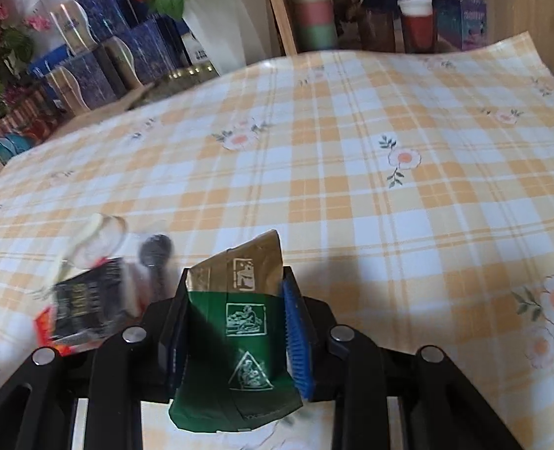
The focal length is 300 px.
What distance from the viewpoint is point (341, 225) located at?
218 millimetres

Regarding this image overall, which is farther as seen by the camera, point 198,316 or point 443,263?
point 443,263

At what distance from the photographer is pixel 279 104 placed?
0.368 metres

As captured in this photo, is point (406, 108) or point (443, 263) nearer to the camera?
point (443, 263)

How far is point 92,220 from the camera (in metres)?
0.276

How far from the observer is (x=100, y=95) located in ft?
2.175

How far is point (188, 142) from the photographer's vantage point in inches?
13.80

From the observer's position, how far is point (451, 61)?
0.376 meters

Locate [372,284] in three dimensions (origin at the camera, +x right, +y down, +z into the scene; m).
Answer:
(0.061, 0.038, 0.182)

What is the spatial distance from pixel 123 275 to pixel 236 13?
437 millimetres

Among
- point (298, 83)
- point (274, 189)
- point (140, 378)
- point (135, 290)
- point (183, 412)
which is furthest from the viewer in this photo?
point (298, 83)

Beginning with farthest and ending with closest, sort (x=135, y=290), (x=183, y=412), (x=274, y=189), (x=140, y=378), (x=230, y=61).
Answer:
(x=230, y=61) > (x=274, y=189) > (x=135, y=290) > (x=183, y=412) > (x=140, y=378)

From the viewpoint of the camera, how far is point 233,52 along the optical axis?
0.458 meters

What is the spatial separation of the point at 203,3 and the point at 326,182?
0.362 metres

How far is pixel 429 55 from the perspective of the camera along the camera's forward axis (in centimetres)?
40.7

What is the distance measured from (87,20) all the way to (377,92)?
71.7cm

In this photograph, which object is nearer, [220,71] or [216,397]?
[216,397]

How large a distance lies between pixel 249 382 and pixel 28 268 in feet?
1.037

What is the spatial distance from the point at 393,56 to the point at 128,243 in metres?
0.462

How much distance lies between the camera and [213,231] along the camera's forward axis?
0.790 ft

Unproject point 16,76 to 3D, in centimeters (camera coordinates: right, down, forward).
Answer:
(-94.3, -53.8, 70.3)

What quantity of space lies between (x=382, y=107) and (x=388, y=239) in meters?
0.183

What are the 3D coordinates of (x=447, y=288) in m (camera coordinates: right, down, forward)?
(0.107, 0.041, 0.167)
